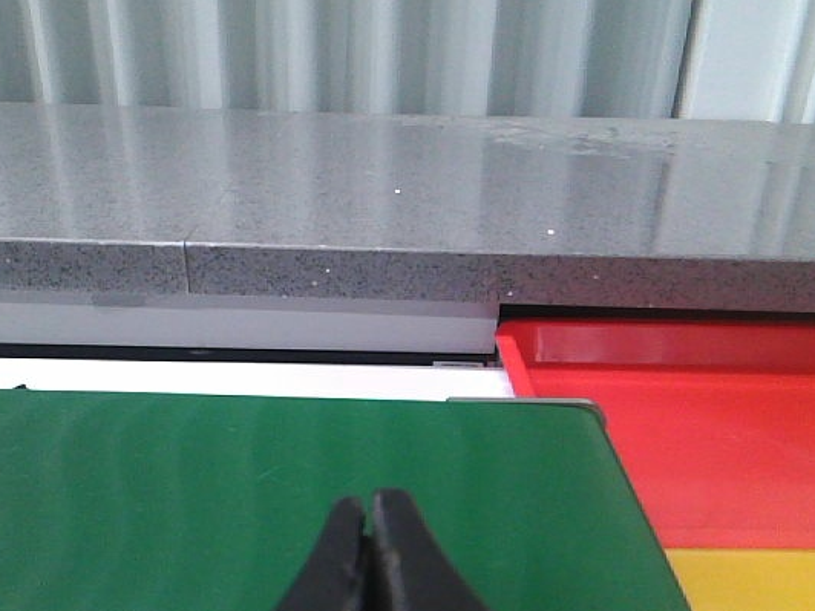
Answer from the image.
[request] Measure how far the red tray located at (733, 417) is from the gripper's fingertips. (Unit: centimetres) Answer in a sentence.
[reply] The separation between the fingertips and the red tray measures 43.9cm.
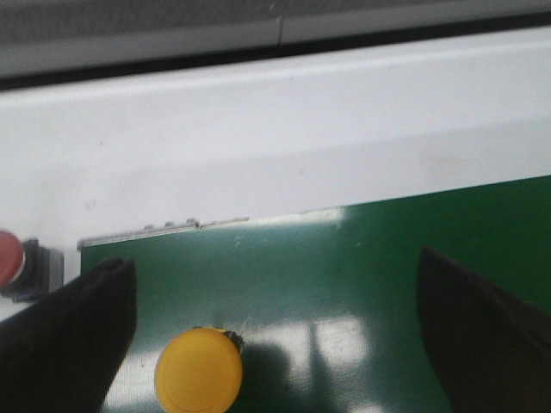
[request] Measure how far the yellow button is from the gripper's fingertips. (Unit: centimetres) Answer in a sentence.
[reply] The separation between the fingertips and the yellow button measures 5.1cm.
